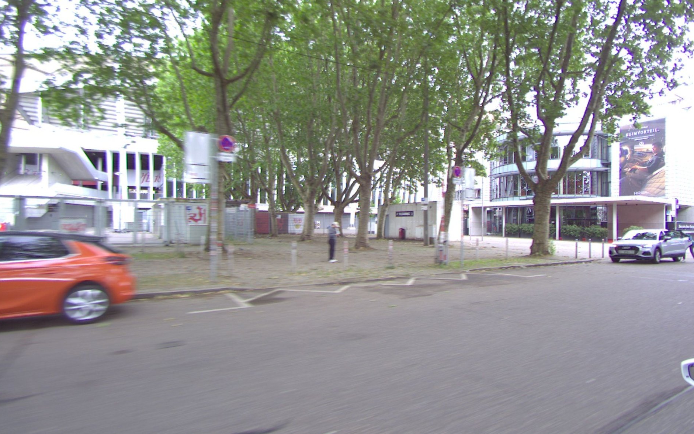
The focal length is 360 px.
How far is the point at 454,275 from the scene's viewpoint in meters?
11.0

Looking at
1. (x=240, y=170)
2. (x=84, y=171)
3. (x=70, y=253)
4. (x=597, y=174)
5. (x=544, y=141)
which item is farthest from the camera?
(x=84, y=171)

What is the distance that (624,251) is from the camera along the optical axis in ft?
56.4

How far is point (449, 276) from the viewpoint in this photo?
1070 cm

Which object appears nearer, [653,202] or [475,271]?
[475,271]

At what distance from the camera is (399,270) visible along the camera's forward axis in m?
12.1

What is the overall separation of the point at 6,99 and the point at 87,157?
153 ft

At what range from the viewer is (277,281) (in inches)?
380

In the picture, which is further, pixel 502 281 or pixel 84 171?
pixel 84 171

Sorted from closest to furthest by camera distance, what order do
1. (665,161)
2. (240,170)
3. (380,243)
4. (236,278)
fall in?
(236,278), (380,243), (240,170), (665,161)

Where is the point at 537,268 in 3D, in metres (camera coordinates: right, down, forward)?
(6.79, 1.77, 12.94)

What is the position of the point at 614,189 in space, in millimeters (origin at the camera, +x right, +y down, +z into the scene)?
(33521, -3288, 45602)

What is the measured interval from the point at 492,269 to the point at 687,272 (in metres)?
5.98

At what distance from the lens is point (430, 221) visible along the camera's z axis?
27.8 meters

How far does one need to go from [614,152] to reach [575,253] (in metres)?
34.0

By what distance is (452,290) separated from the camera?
848 centimetres

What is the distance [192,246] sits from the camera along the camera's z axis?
18.9 meters

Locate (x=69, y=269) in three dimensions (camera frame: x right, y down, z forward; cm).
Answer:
(-432, 79, 564)

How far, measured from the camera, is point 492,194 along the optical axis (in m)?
55.8

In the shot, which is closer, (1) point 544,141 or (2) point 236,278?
(2) point 236,278

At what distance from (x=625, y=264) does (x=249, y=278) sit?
14.6 meters

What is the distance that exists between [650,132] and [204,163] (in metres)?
51.9

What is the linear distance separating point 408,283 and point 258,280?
396 cm
